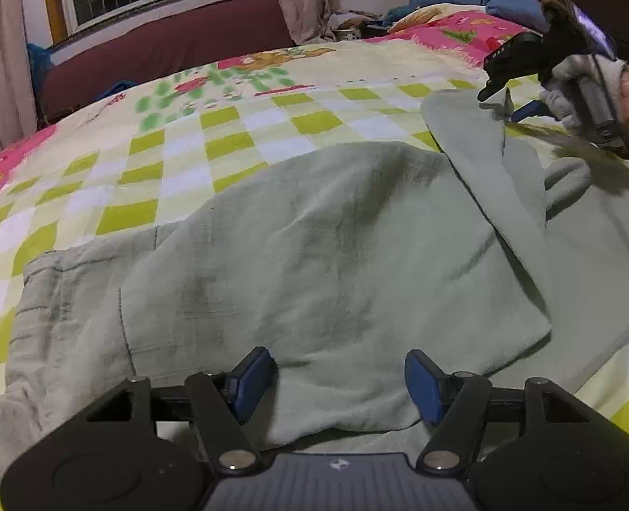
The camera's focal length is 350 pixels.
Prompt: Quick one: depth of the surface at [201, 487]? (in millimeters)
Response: 49 millimeters.

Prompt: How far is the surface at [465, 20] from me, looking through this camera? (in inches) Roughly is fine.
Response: 31 inches.

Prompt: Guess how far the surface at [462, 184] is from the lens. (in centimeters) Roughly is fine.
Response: 24 centimeters.

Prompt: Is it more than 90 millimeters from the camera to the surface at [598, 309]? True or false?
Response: True.

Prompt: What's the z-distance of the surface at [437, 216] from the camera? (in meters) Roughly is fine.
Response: 0.20 meters.

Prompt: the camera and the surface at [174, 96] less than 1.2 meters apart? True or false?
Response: True.

